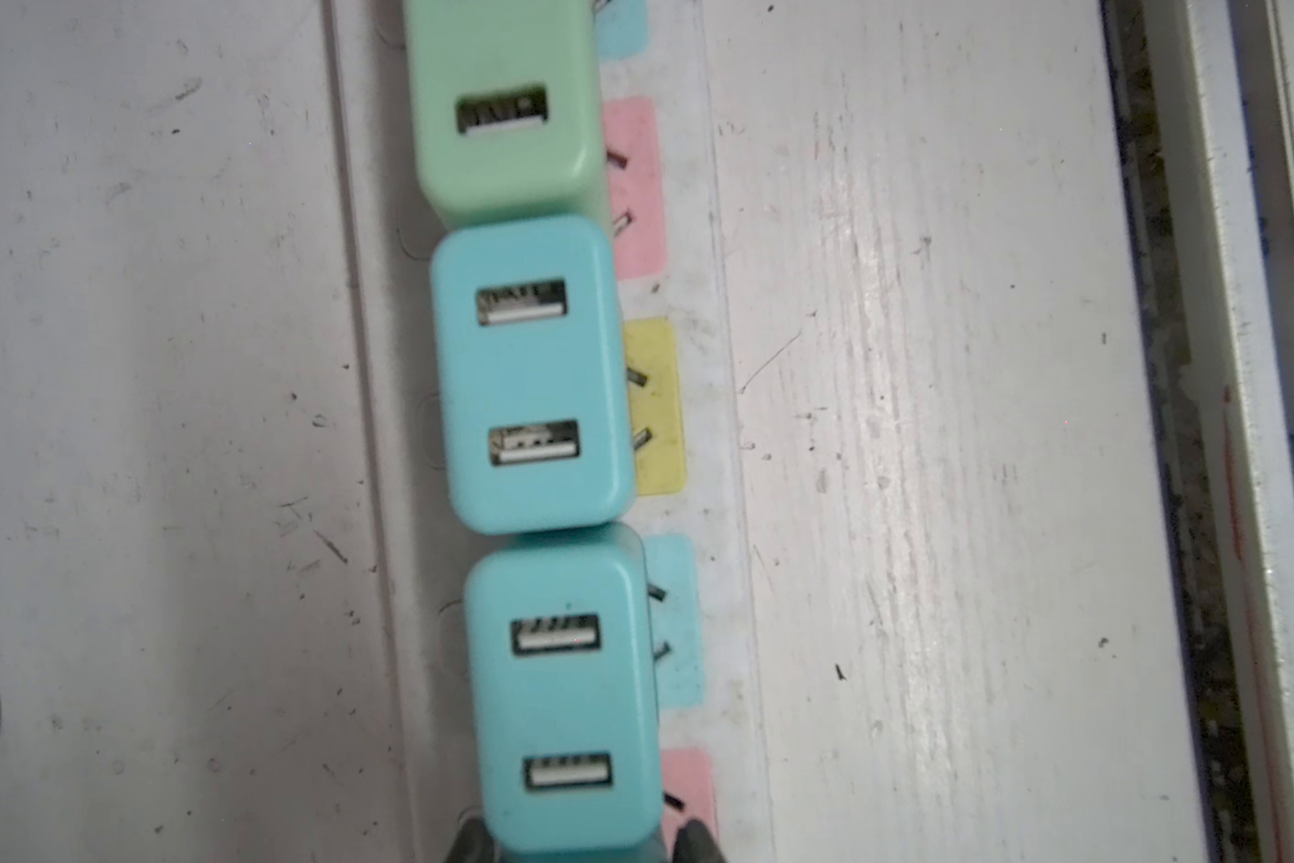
Operator: The plug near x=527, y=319 remains still. In the picture, must the mint green charger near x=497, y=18 travel down or up to get to it?
Robot: Down
Operator: Fingers open to 2 inches. Is the plug narrow enough for them?
Robot: Yes
